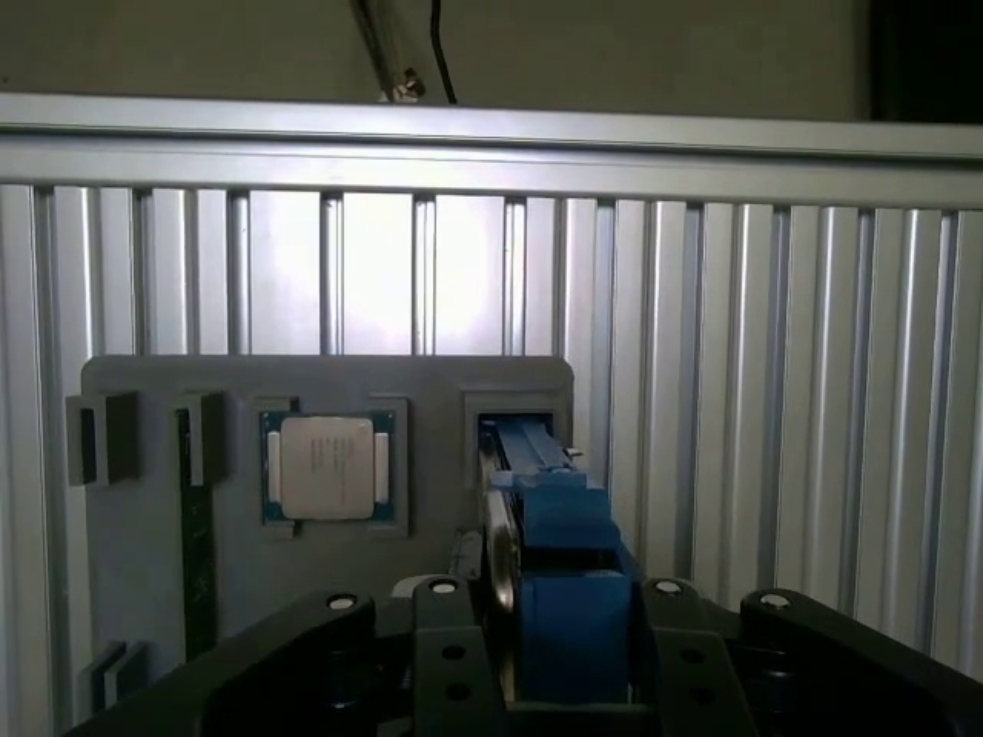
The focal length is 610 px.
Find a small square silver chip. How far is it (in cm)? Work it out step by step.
Location: (326, 452)
Opposite edges: (327, 416), (327, 519)
Size in pixels = 519 − 416 = 103 px
True size ≈ 4.3 cm
Distance = focal length × true size ÷ size in pixels = 610 × 4.3 ÷ 103 = 25.5 cm
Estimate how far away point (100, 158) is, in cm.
25.3
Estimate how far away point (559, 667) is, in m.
0.113
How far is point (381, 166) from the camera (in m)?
0.260
